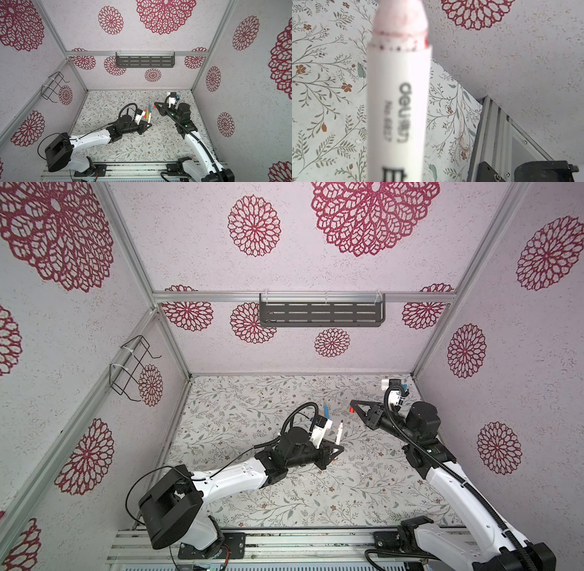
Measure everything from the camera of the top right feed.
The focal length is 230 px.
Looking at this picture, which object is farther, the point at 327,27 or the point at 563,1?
the point at 563,1

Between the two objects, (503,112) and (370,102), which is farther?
(503,112)

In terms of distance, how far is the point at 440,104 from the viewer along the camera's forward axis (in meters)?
0.505

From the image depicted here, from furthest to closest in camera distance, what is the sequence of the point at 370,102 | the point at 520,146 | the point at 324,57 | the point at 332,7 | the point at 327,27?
1. the point at 520,146
2. the point at 332,7
3. the point at 327,27
4. the point at 324,57
5. the point at 370,102

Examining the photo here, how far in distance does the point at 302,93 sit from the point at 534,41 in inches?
19.50

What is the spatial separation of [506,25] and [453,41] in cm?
13.0

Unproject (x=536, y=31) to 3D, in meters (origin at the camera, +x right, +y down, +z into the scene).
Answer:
(0.213, -0.127, 0.552)

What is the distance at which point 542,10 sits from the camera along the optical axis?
0.528 meters

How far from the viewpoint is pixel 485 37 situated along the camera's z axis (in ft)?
1.931

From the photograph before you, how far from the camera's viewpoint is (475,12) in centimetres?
56.5

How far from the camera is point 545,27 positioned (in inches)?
21.42

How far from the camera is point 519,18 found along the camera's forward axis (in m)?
0.548

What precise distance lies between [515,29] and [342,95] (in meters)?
0.413

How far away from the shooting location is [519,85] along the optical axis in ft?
2.059

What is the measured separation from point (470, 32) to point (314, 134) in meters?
0.432

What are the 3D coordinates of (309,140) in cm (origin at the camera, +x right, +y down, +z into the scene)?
(-16.6, 6.0, 27.9)

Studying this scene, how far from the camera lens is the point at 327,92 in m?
0.331

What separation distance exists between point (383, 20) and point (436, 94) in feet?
1.531

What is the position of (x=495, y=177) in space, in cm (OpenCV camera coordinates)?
(10.1, 15.0, 48.1)

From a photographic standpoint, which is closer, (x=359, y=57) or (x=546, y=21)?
(x=359, y=57)

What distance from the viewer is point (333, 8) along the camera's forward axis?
0.433 meters

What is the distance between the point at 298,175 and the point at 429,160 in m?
0.210

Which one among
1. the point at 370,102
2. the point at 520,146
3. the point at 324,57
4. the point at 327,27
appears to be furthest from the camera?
the point at 520,146
